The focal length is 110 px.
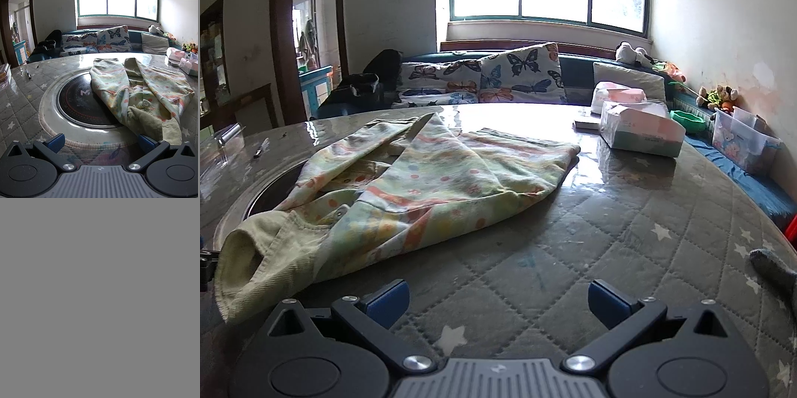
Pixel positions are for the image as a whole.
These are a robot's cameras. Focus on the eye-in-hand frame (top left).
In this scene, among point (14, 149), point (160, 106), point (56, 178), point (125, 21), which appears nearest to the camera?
point (56, 178)

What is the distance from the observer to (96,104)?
0.253 m

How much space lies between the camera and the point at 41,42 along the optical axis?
1297 mm

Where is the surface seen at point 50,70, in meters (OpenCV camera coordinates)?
(-0.194, -0.117, 0.419)

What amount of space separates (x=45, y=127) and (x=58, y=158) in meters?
0.154

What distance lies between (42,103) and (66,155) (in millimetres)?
160

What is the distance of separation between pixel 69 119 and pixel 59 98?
0.082m

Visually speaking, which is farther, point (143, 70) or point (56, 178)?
point (143, 70)

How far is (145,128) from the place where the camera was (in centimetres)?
14.6

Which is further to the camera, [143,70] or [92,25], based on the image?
[92,25]

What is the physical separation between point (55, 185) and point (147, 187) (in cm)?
4.5

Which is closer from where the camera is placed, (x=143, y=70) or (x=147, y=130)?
(x=147, y=130)

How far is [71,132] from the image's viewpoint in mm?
194

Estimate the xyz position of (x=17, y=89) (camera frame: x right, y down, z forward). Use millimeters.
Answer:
(-294, -40, 327)

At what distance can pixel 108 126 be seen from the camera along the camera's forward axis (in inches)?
8.01

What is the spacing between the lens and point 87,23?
213.6cm

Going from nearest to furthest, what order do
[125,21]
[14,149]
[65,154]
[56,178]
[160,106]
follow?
[56,178], [14,149], [65,154], [160,106], [125,21]

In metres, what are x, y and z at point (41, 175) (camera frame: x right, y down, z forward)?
(-0.032, 0.040, 0.045)

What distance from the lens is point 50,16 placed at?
1.497 meters

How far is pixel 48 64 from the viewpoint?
0.479 m

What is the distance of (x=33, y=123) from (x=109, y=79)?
223 mm

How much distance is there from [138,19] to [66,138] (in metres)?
3.001

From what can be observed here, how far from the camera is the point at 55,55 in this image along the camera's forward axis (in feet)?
4.944
